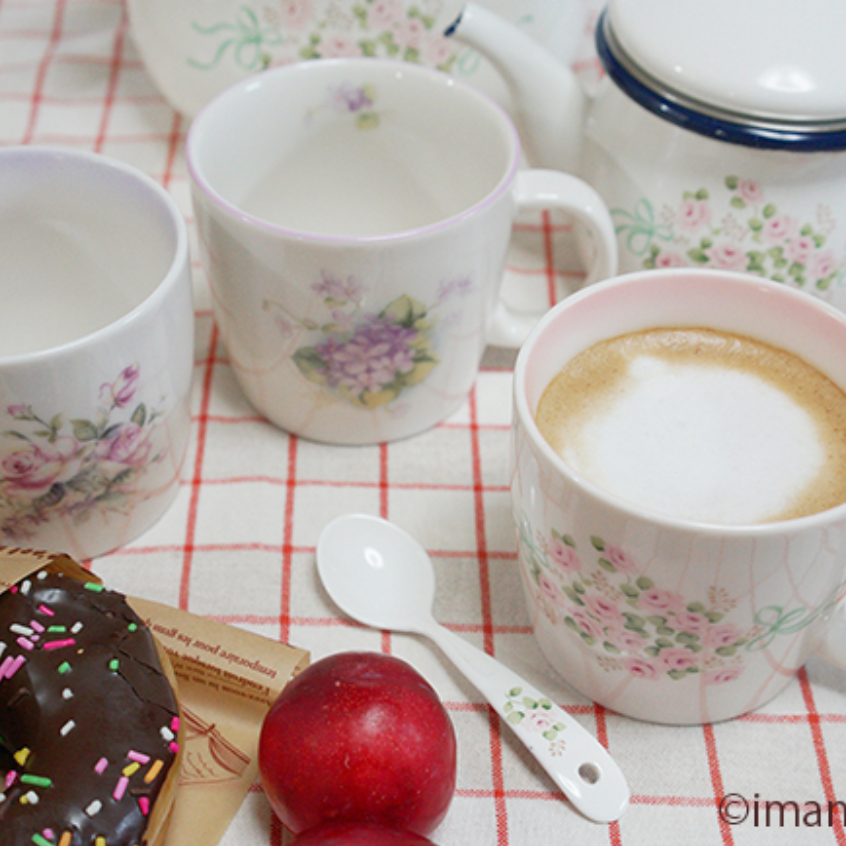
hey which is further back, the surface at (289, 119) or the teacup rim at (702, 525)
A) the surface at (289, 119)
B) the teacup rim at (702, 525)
A)
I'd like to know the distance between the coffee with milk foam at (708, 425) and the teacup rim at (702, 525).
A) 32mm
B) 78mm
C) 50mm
C)
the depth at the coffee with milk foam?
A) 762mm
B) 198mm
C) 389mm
C)
